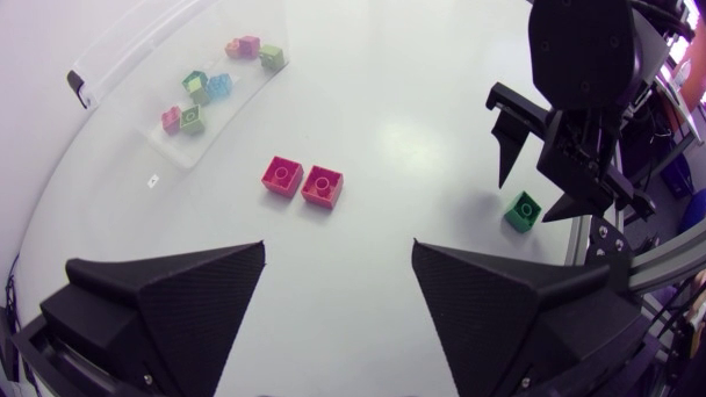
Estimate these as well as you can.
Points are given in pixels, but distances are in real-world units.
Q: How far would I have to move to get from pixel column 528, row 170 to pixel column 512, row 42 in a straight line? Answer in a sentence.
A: Measured in 3D, the distance from pixel column 528, row 170 to pixel column 512, row 42 is 31.6 cm.
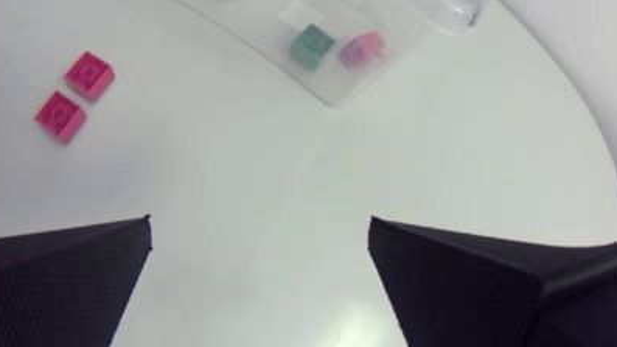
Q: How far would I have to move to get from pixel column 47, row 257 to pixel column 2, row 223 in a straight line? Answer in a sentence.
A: Measured in 3D, the distance from pixel column 47, row 257 to pixel column 2, row 223 is 25.7 cm.
